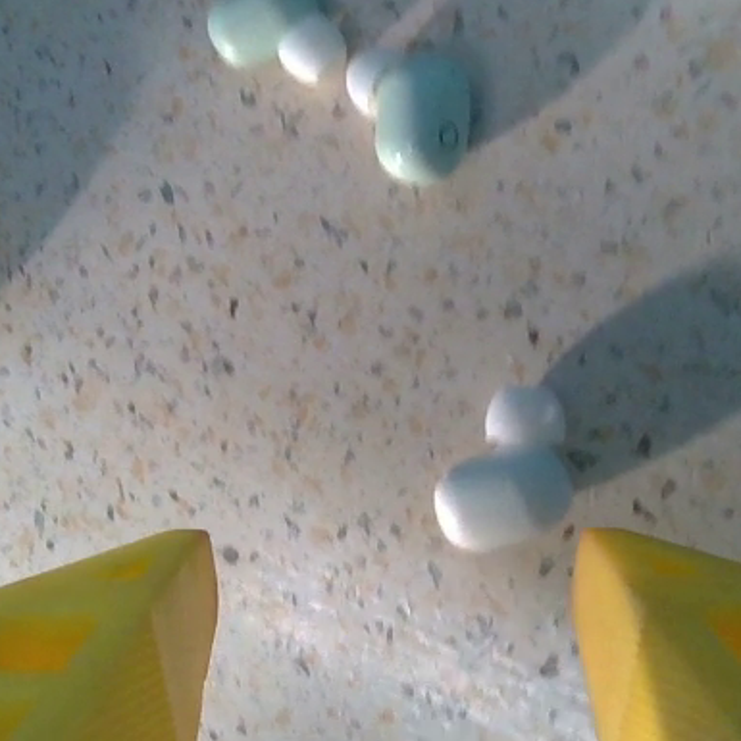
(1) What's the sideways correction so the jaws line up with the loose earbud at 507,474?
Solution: Right 0.7 in.
